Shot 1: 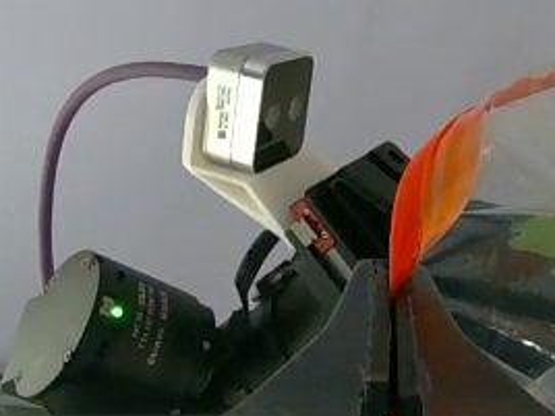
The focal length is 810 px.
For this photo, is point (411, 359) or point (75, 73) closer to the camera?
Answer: point (411, 359)
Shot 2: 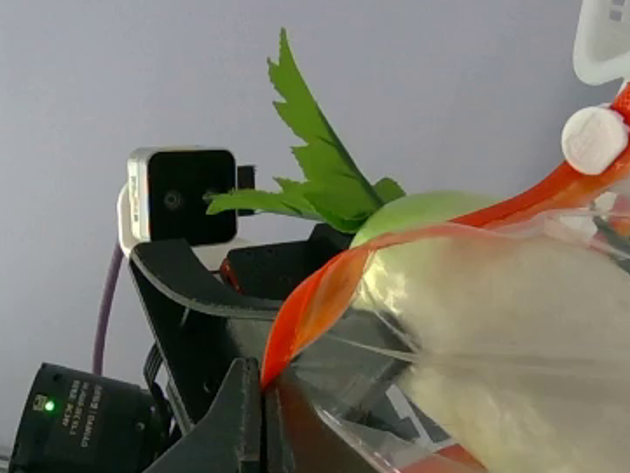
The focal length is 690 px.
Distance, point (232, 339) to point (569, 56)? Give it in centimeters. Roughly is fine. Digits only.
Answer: 53
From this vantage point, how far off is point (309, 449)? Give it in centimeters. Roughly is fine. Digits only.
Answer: 9
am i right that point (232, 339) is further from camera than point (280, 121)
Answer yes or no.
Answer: No.
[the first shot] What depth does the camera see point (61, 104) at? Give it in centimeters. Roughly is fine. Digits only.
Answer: 70
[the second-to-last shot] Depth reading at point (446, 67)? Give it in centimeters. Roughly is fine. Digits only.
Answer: 66
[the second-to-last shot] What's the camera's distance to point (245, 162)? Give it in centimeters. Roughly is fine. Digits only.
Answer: 30
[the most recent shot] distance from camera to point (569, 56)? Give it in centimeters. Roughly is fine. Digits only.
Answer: 64
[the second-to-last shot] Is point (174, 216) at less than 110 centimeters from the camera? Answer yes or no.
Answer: Yes.
